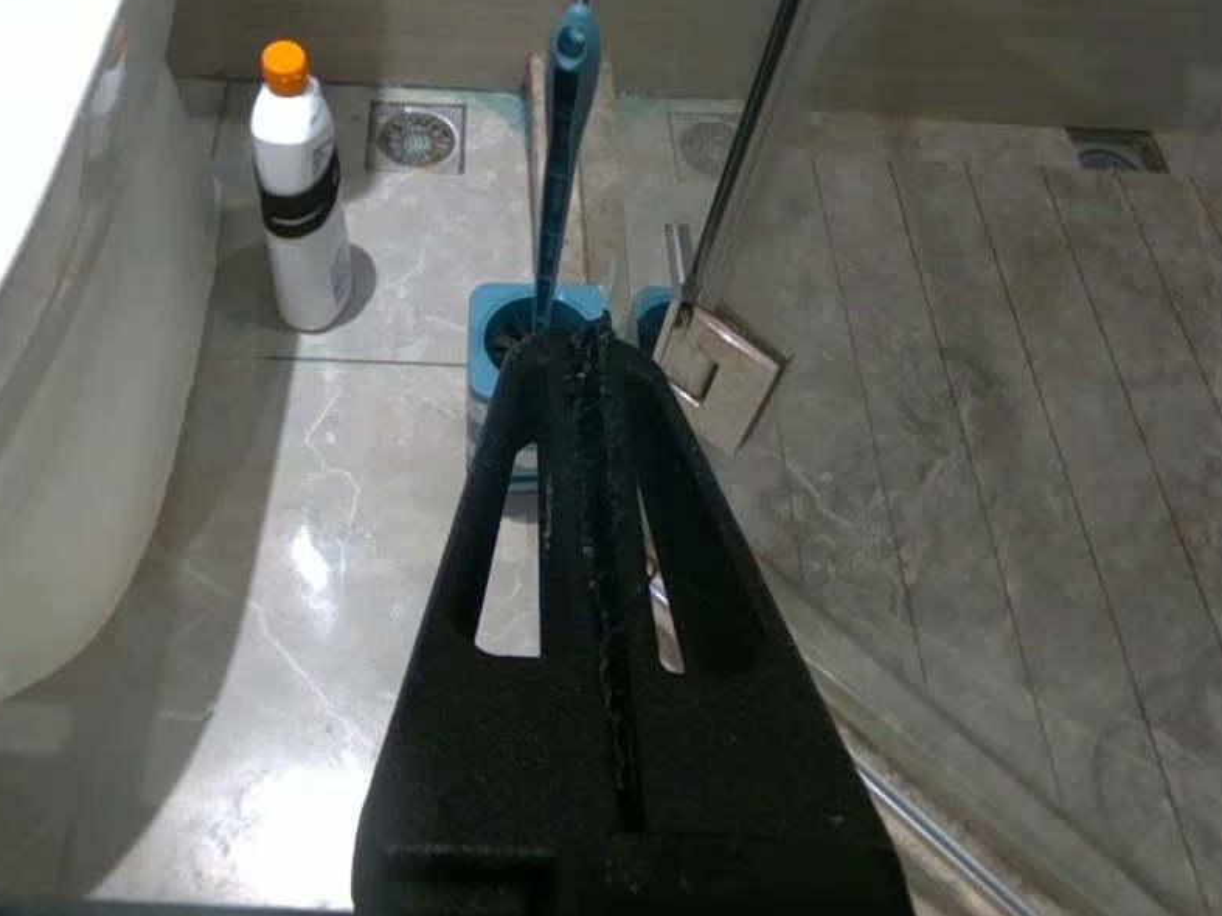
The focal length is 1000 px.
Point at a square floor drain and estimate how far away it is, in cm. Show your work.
Location: (416, 128)
Opposite edges: (370, 136), (462, 140)
Size in the image = sqrt((462 - 370)**2 + (140 - 136)**2) = 92 px
Physical size ~ 8.5 cm
Distance = focal length * physical size / size in the image = 1000 * 8.5 / 92 = 92.4 cm
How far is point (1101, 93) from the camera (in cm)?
30.6
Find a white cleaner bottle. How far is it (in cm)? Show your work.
Location: (292, 124)
Opposite edges: (260, 189), (338, 180)
Size in the image = sqrt((338 - 260)**2 + (189 - 180)**2) = 79 px
Physical size ~ 5.6 cm
Distance = focal length * physical size / size in the image = 1000 * 5.6 / 79 = 70.9 cm
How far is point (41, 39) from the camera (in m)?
0.469
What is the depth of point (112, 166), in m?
0.486
